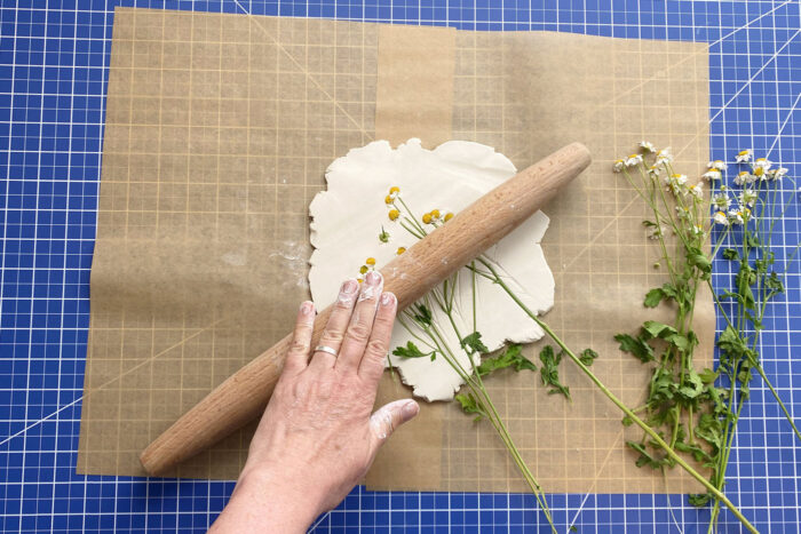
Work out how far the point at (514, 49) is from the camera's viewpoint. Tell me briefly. Depth: 62.3 centimeters.
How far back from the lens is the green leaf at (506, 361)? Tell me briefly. About 59.5 centimeters from the camera.
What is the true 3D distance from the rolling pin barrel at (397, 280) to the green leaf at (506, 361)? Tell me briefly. Approximately 11.6 centimeters.
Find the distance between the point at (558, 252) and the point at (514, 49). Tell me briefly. Best guess: 17.6 centimeters.
